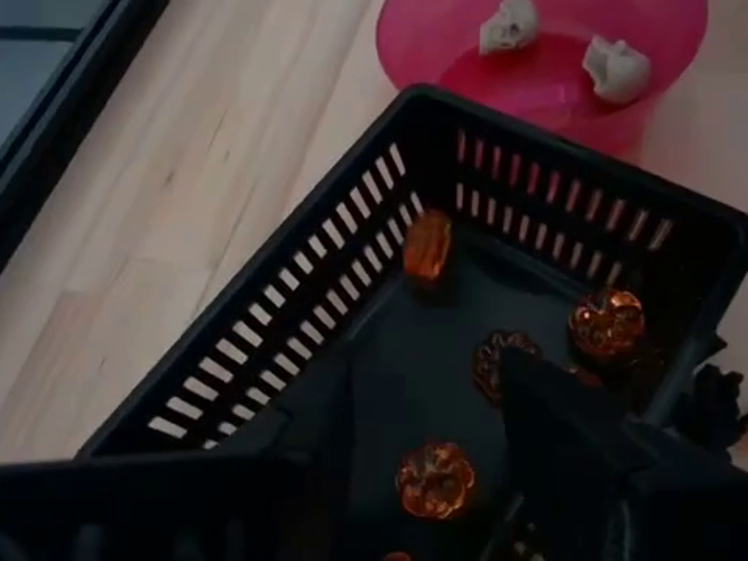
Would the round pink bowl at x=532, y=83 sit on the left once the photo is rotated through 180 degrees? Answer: yes
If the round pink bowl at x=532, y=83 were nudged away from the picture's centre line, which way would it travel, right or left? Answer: right
